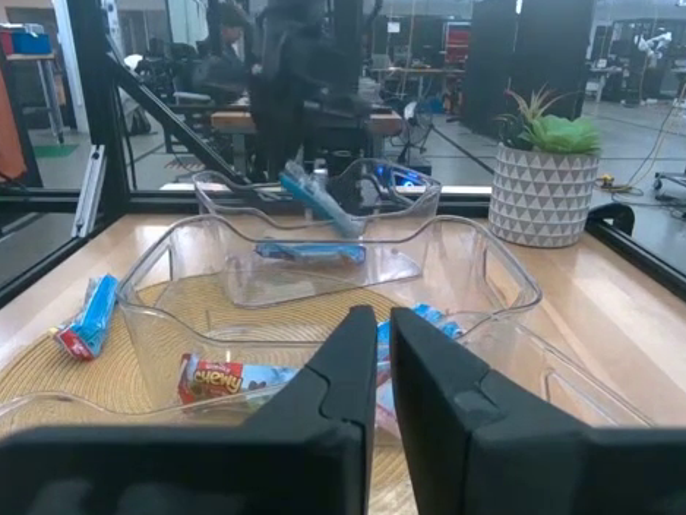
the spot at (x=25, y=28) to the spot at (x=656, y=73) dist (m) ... 5.57
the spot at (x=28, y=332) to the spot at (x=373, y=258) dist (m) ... 0.35
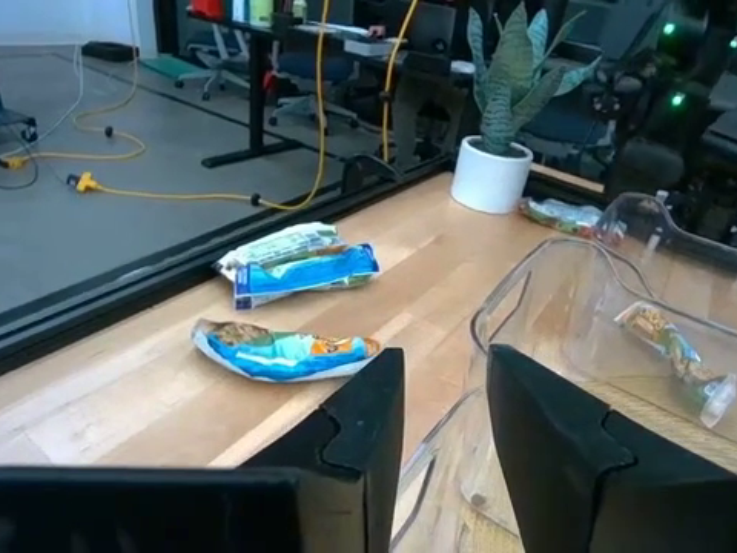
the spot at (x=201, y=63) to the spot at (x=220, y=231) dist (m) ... 3.13
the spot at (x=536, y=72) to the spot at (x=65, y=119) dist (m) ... 3.66
